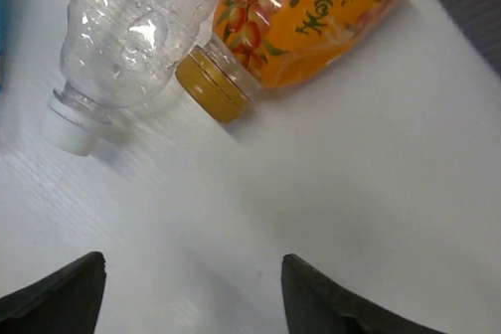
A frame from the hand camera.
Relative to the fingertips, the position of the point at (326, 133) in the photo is higher.
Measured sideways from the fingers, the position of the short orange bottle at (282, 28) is 38 mm to the right.
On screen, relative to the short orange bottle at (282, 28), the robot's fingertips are lower.
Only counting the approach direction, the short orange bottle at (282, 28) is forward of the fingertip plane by 84 mm.
